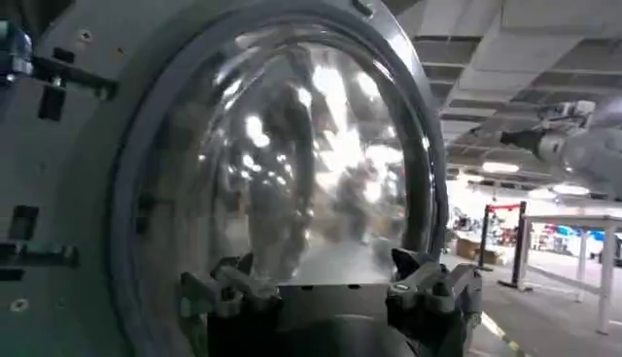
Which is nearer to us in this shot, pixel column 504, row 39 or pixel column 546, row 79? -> Pixel column 504, row 39
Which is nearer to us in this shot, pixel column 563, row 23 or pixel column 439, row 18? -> Pixel column 563, row 23
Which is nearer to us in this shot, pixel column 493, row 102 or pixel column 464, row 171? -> Pixel column 493, row 102
